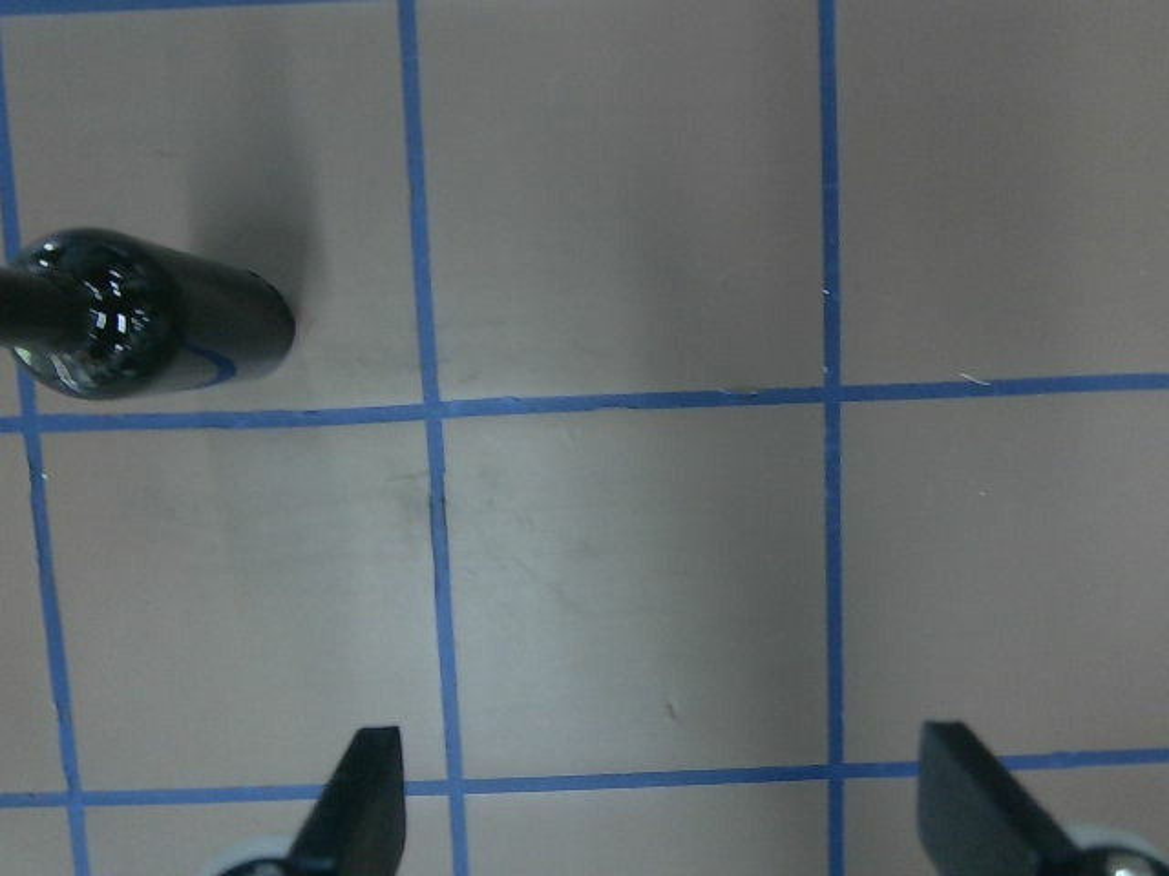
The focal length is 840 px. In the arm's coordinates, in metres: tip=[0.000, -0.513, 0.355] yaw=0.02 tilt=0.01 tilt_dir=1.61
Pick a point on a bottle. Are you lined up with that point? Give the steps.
Bottle: at (112, 314)
Going straight down, the gripper lands at: (610, 479)
Offset right in the picture ≈ -0.202 m
Offset up in the picture ≈ 0.092 m
Picture right, in the arm's axes = (cos(yaw), sin(yaw)) = (cos(0.02), sin(0.02)) = (1.000, 0.020)
Picture up, in the arm's axes = (-sin(yaw), cos(yaw)) = (-0.020, 1.000)
Move = offset right × picture right + offset up × picture up = -0.202 × (1.000, 0.020) + 0.092 × (-0.020, 1.000) = (-0.204, 0.088) m
Goal = tip + move = (0.000, -0.513) + (-0.204, 0.088) = (-0.204, -0.425) m
Distance to move = √((-0.204)² + 0.088²) = 0.222 m
Lined up (within 0.02 m)? 0.222 ≥ 0.02, so no
